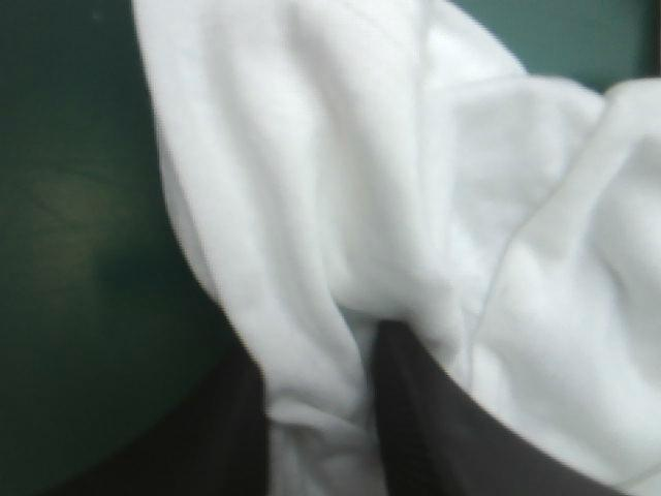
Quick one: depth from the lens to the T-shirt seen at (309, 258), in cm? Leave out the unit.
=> 9.9
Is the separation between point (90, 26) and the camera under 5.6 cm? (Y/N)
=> N
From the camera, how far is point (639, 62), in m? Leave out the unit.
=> 0.106
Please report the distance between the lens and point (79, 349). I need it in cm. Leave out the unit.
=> 11.9
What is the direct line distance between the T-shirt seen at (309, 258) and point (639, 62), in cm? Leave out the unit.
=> 7.9
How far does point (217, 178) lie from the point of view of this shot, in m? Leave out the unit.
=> 0.096
